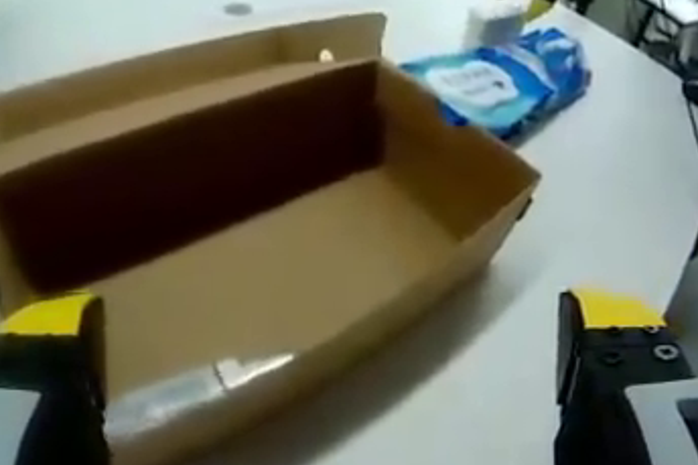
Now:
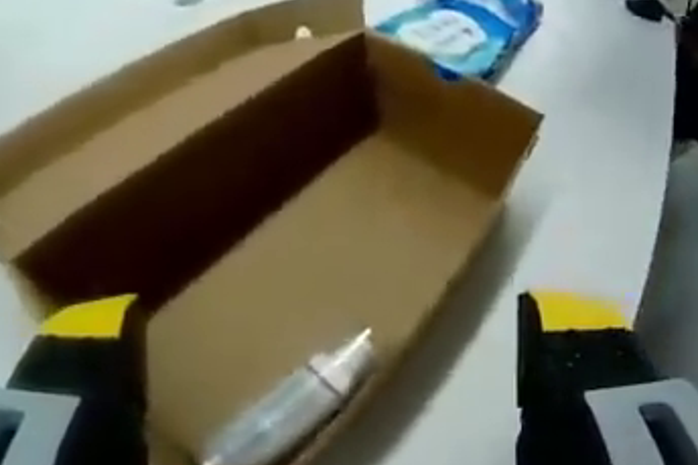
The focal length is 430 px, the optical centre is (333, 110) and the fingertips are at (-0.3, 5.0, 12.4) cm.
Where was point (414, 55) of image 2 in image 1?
[424, 93]
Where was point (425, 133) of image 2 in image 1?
[422, 174]
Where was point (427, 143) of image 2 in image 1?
[423, 185]
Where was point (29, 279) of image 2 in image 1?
out of view
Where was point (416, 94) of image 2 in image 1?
[418, 132]
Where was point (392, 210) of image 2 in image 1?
[378, 243]
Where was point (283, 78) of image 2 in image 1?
[279, 86]
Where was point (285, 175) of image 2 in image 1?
[272, 184]
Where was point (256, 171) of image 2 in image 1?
[240, 172]
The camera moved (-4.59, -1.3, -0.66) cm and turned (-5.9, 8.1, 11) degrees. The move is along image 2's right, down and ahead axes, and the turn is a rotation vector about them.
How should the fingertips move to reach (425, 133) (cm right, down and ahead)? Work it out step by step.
Match in image 1: (422, 174)
Lens distortion: small
With the camera's turn undone = (422, 174) rotated by (5.9, -8.1, -11) degrees = (366, 117)
Shift in x = 366 - 425 = -59 px
Pixels from centre = 366 - 333 = 33 px
Depth = (focal length * move right - pixels from centre * move ahead) / shift = (430 * (-4.59) - 33 * (-0.66)) / (-59) = (-1973.7 - (-21.78)) / (-59) = -1951.92 / (-59) = 33.1 cm
Right of the camera = (x - centre x) * depth / focal length = (425 - 333) * 33.1 / 430 = 7.1 cm
Down from the camera = (y - centre y) * depth / focal length = (133 - 110) * 33.1 / 430 = 1.8 cm
From the fingertips = (right, down, depth) - fingertips = (7.1, 1.8, 33.1) - (-0.3, 5.0, 12.4) = (7.4, -3.2, 20.7) cm
Between the fingers? no
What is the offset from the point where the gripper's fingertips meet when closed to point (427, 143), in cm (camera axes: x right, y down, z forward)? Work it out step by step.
Match in image 1: (423, 185)
Lens distortion: small
With the camera's turn undone = (423, 185) rotated by (5.9, -8.1, -11) degrees = (369, 127)
Shift in x = 369 - 427 = -58 px
Pixels from centre = 369 - 333 = 36 px
Depth = (focal length * move right - pixels from centre * move ahead) / shift = (430 * (-4.59) - 36 * (-0.66)) / (-58) = (-1973.7 - (-23.76)) / (-58) = -1949.94 / (-58) = 33.6 cm
Right of the camera: about 7.5 cm
Down from the camera: about 2.6 cm
From the fingertips = (right, down, depth) - fingertips = (7.5, 2.6, 33.6) - (-0.3, 5.0, 12.4) = (7.8, -2.4, 21.2) cm
Between the fingers? no
